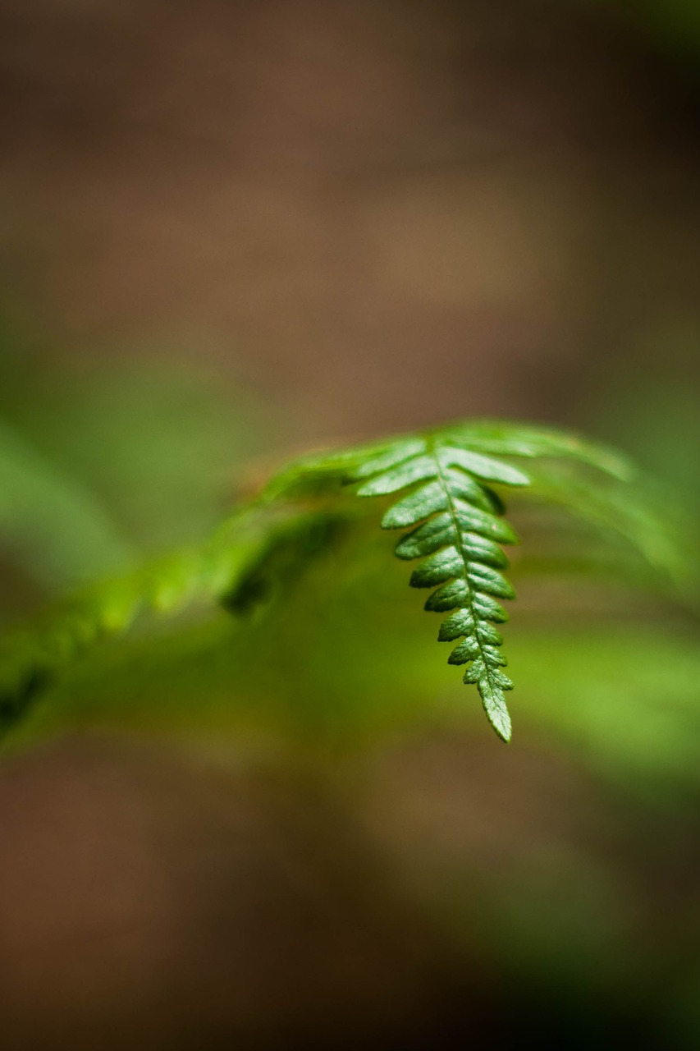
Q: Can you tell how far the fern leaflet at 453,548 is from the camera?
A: about 18.7 cm
